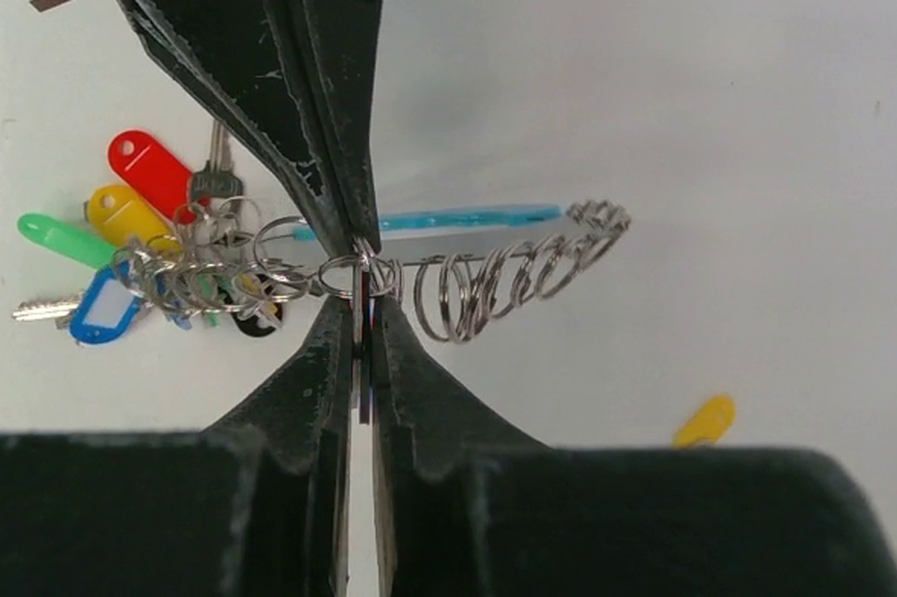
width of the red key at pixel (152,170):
21 millimeters
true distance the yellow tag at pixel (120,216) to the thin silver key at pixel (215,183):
41 millimeters
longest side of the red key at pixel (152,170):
40 millimeters
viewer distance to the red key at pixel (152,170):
278 millimeters
